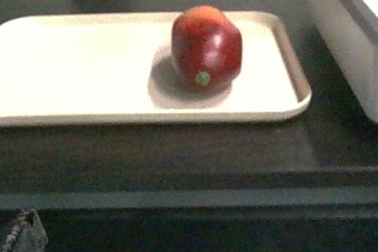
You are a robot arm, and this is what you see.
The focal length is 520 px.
The dark red mango at column 206, row 48 less wide than 2 cm? No.
How far does the camera sit from the dark red mango at column 206, row 48? 40.5 cm.
